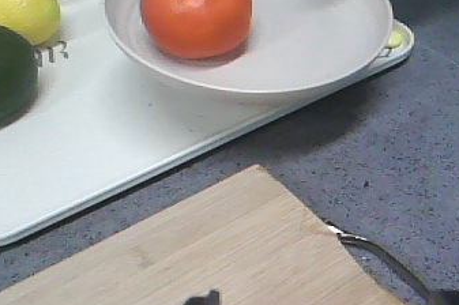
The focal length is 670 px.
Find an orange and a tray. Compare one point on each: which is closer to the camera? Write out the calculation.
Orange: at (196, 4), depth ≈ 43.3 cm
Tray: at (102, 128), depth ≈ 48.5 cm
Comparison: 43.3 < 48.5
Closer: orange
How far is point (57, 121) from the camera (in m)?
0.49
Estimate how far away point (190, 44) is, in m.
0.44
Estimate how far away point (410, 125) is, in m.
0.49
